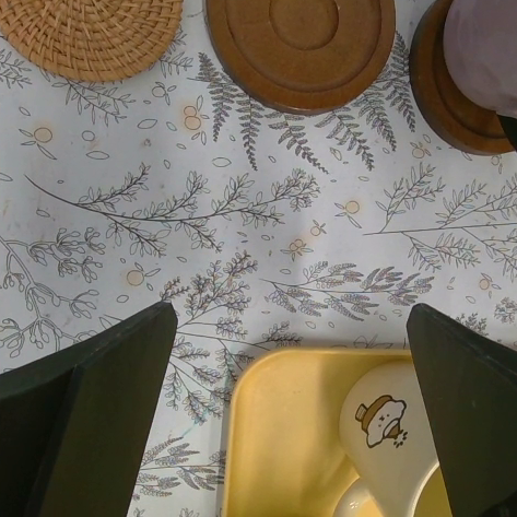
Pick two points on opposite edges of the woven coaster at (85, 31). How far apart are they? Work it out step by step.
Real size: about 8.2 cm
Edges: (4, 37), (174, 37)
Size in the image = 174 - 4 = 170 px
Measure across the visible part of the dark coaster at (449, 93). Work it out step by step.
Real size: about 9.0 cm
Edges: (424, 14), (475, 154)
Size in the image = sqrt((475 - 424)^2 + (154 - 14)^2) = 149 px
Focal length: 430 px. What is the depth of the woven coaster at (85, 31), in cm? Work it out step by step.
Distance = focal length * real size / size in the image = 430 * 8.2 / 170 = 20.7 cm
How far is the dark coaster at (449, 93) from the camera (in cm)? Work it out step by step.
Distance = focal length * real size / size in the image = 430 * 9.0 / 149 = 26.0 cm
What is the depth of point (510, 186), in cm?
28.5
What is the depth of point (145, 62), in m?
0.23
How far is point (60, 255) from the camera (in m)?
0.23
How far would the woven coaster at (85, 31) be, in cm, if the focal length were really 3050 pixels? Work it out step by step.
Distance = focal length * real size / size in the image = 3050 * 8.2 / 170 = 147.1 cm
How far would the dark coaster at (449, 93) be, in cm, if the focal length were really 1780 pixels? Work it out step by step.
Distance = focal length * real size / size in the image = 1780 * 9.0 / 149 = 107.5 cm
